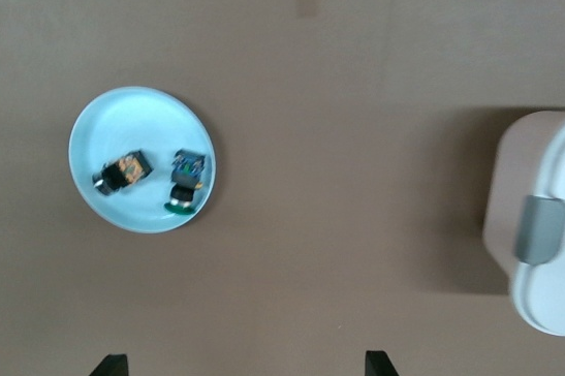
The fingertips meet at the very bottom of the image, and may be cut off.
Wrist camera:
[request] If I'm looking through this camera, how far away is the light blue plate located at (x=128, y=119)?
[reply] 50.0 centimeters
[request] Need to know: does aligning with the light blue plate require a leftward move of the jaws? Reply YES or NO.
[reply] YES
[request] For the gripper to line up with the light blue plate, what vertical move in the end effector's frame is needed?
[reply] up by 14.5 centimeters
